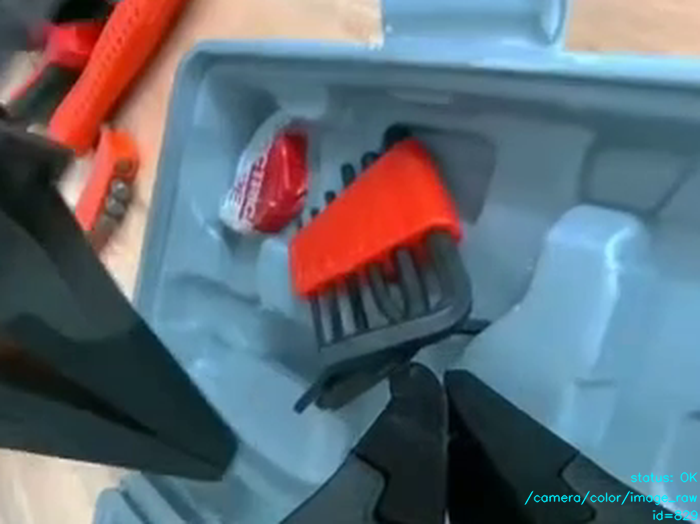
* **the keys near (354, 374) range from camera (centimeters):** 12.9
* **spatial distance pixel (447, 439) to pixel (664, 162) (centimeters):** 5.6
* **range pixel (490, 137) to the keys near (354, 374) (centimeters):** 5.2
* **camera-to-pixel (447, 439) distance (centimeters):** 7.9
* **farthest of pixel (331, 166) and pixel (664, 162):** pixel (331, 166)
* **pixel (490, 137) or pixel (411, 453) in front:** pixel (411, 453)
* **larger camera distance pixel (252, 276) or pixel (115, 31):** pixel (115, 31)
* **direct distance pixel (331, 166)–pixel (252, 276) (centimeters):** 3.5
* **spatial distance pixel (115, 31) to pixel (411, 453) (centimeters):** 22.9
